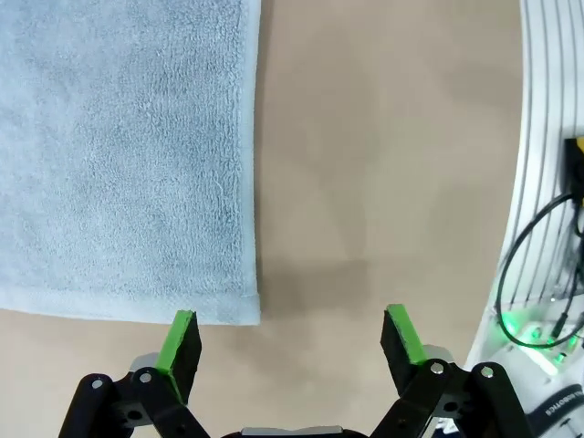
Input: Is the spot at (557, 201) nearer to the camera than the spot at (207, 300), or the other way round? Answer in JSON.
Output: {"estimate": "spot at (207, 300)"}
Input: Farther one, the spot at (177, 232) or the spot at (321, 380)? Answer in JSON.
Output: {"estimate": "spot at (321, 380)"}
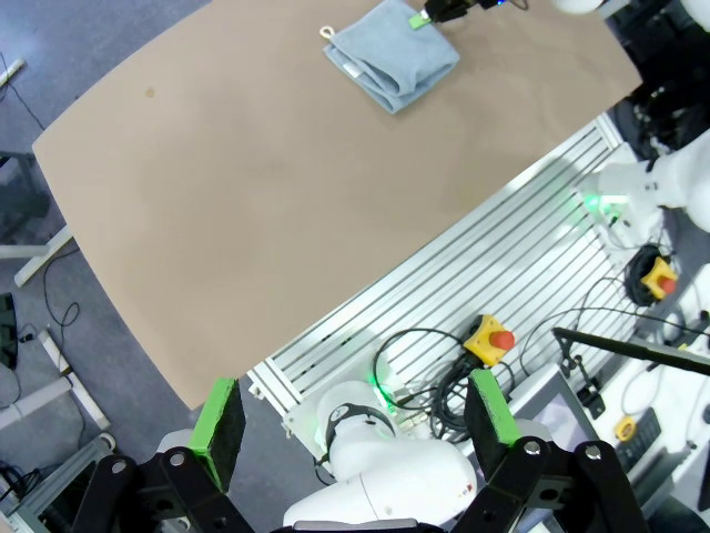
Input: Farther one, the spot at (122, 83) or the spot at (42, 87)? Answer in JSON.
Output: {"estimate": "spot at (42, 87)"}
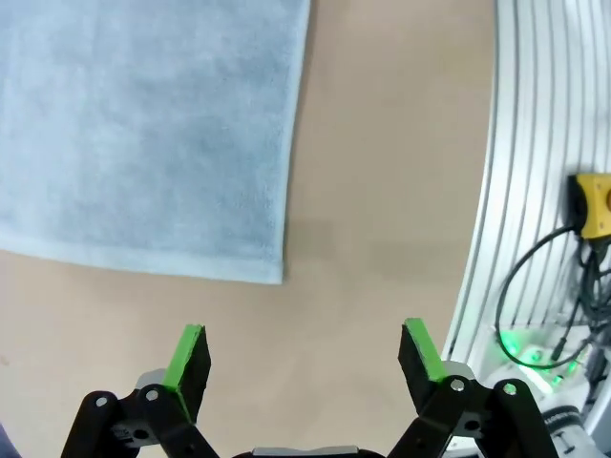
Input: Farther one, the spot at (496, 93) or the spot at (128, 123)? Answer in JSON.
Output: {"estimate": "spot at (496, 93)"}
